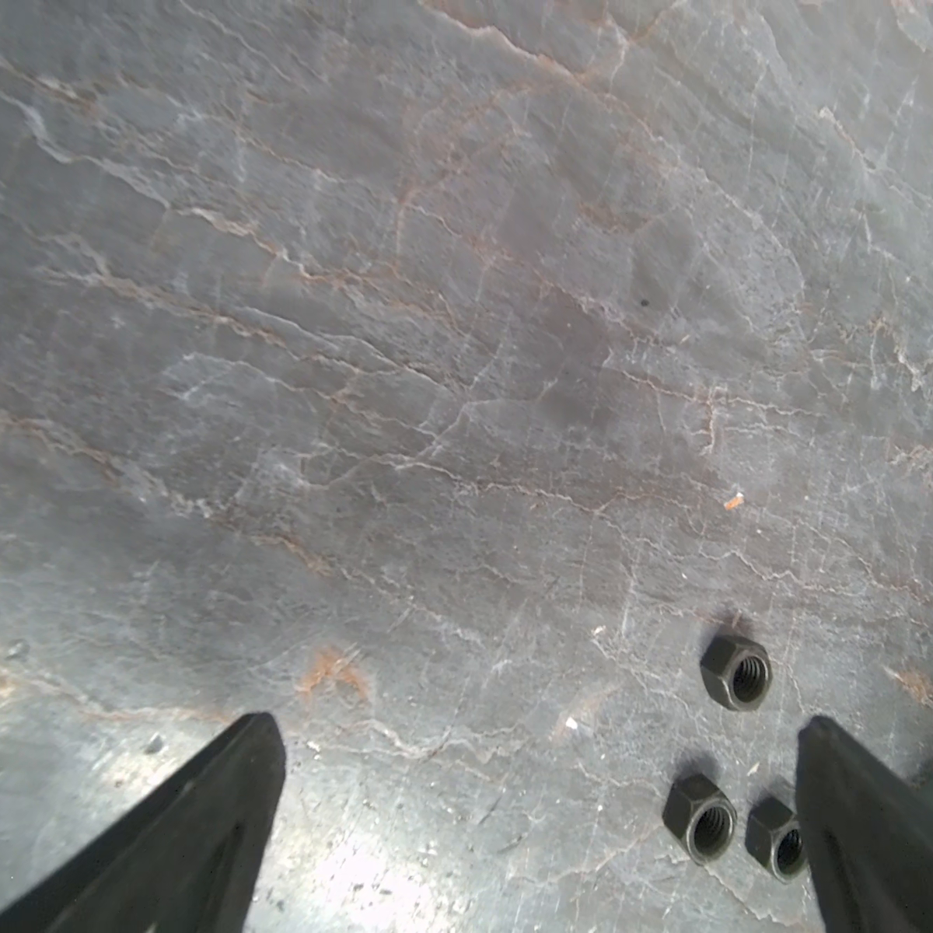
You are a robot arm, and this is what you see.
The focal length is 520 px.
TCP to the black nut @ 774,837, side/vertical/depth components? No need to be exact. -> right: 3 inches; down: 4 inches; forward: 2 inches
